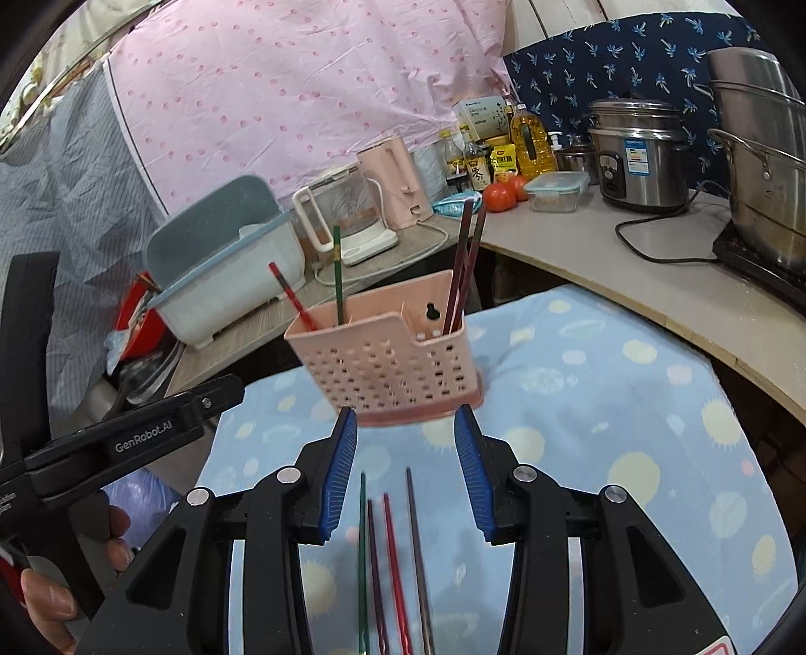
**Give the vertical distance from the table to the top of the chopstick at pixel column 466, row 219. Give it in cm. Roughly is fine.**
approx. 20 cm

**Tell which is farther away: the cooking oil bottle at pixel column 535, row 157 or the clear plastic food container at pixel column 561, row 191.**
the cooking oil bottle

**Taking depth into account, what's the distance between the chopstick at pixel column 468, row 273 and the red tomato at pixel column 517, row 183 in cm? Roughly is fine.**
approx. 63 cm

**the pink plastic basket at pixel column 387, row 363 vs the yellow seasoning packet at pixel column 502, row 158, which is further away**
the yellow seasoning packet

